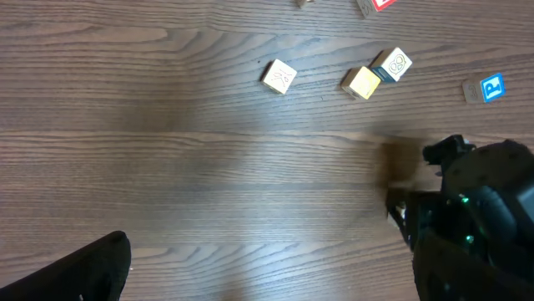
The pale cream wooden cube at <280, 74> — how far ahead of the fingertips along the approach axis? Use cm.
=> roughly 25.0 cm
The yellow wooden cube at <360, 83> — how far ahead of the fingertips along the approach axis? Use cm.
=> roughly 25.9 cm
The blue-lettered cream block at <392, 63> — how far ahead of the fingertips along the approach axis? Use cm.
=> roughly 26.9 cm
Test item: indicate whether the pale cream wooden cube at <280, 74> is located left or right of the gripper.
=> right
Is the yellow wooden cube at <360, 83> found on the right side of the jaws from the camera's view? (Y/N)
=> Y
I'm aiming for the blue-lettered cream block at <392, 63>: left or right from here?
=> right
